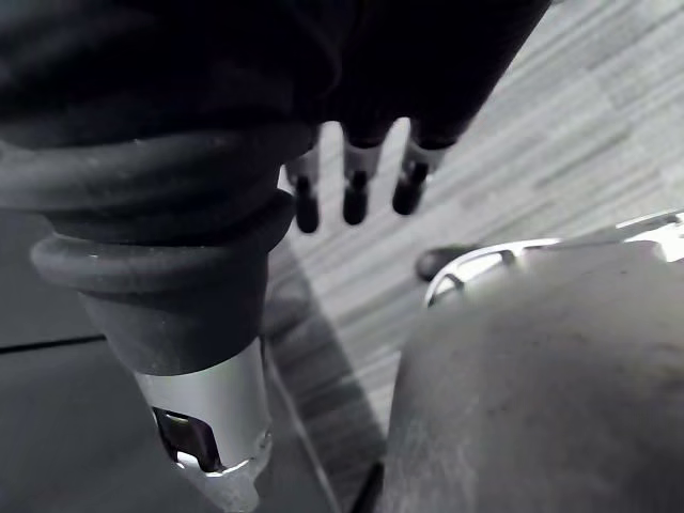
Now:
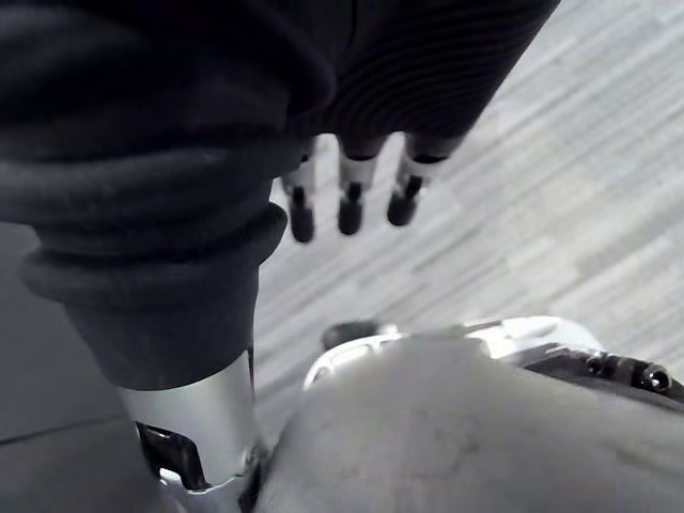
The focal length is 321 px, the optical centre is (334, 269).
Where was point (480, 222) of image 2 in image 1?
[633, 124]
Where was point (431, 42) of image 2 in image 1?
on the gripper
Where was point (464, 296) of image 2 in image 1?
[599, 217]
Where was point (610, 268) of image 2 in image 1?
out of view
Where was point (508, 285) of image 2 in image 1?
[661, 205]
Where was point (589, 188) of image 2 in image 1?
out of view
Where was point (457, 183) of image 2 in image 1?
[606, 73]
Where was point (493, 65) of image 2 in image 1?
on the gripper
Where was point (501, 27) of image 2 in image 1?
on the gripper
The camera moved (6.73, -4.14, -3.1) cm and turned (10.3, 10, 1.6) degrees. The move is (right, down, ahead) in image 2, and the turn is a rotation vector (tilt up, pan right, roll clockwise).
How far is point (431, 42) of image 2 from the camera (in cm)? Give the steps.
Match in image 1: it moves with the camera, so can't triangulate
Depth ≈ 6.9 cm
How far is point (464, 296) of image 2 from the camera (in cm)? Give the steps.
Match in image 1: (599, 217)
Lens distortion: small
Without the rotation = (599, 217) rotated by (-10.3, -10, -1.6) degrees = (513, 272)
Disparity in x = 513 - 464 = 49 px
Pixels from centre = 513 - 334 = 179 px
Depth = (focal length × move right - pixels from centre × move ahead) / disparity = (321 × 6.73 - 179 × (-3.1)) / 49 = (2160.33 - (-554.9)) / 49 = 2715.23 / 49 = 55.4 cm
